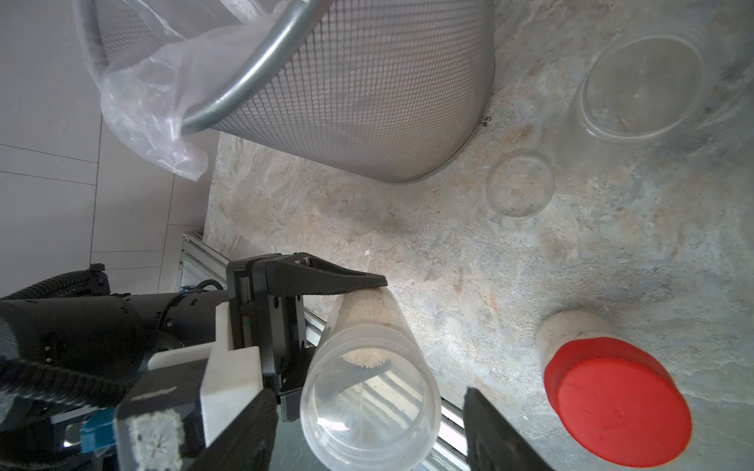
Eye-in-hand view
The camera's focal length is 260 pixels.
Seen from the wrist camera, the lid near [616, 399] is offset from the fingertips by 16.1 cm right.
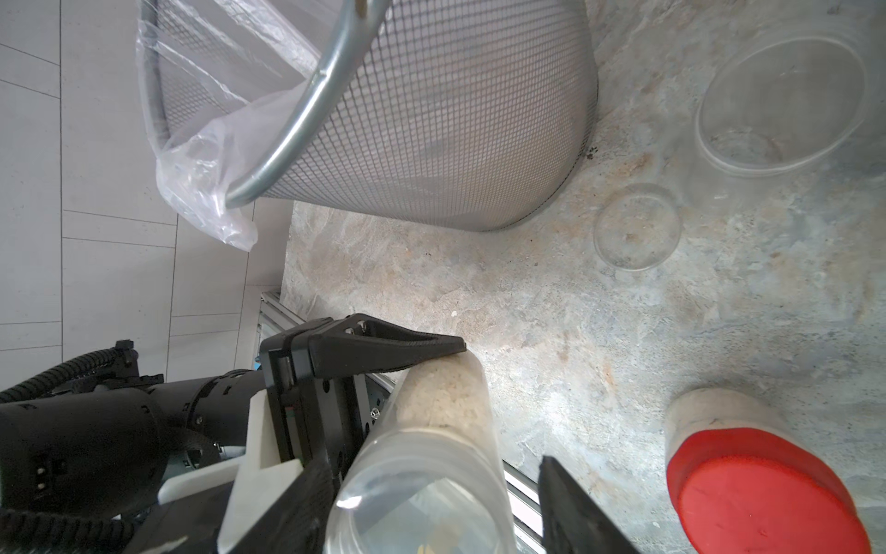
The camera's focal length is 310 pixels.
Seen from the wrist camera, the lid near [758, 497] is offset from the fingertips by 16.0 cm right.
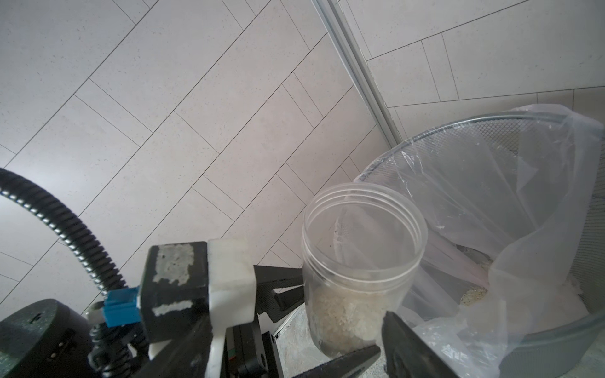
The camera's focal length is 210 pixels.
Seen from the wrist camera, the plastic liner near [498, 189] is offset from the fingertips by 26.5 cm right.
